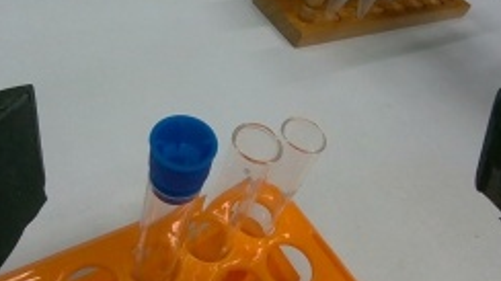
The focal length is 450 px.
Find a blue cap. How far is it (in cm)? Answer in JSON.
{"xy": [183, 140], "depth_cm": 11.0}
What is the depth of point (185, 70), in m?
0.307
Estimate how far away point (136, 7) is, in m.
0.349
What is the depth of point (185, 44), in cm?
32.8
